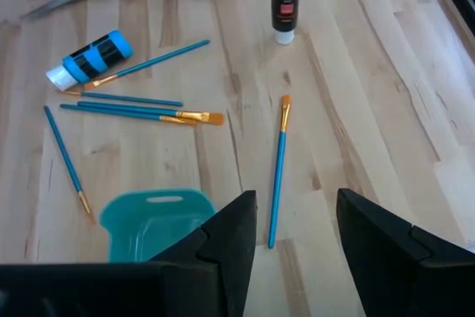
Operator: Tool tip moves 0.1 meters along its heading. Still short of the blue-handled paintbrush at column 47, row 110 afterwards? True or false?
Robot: true
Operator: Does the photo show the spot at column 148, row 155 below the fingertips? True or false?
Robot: False.
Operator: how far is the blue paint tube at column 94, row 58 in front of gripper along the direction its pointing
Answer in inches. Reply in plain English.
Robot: To be level with the blue paint tube at column 94, row 58, the gripper must still advance 10.7 inches.
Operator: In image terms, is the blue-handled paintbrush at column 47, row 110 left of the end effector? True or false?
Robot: true
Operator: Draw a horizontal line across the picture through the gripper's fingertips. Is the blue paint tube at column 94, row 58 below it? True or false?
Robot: False.
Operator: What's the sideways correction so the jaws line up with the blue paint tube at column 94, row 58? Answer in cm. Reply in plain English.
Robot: To line the gripper up with the blue paint tube at column 94, row 58, it needs to move 23.4 centimeters to the left.
